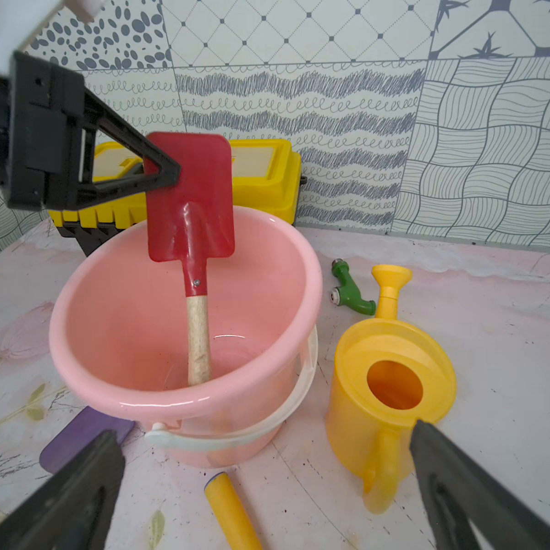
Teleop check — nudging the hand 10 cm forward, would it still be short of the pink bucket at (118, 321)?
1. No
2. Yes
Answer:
2
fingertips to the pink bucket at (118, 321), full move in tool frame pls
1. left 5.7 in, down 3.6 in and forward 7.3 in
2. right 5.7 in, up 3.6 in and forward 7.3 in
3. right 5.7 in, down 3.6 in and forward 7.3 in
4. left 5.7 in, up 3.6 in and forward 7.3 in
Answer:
1
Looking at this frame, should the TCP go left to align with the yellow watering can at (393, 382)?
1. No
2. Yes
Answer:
1
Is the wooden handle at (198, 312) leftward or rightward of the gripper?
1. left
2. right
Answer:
1
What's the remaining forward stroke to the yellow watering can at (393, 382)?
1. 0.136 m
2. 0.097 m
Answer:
1
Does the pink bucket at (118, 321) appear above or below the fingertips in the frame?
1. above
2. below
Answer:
1
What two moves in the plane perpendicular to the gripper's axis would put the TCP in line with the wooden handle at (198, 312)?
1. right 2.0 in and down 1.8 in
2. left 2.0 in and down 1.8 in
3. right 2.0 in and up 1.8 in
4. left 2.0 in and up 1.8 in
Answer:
2
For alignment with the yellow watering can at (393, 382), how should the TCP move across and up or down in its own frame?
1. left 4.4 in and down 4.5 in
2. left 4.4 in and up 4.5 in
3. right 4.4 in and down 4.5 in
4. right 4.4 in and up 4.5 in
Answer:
3
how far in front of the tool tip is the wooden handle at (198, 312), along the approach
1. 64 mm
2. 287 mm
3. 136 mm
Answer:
3
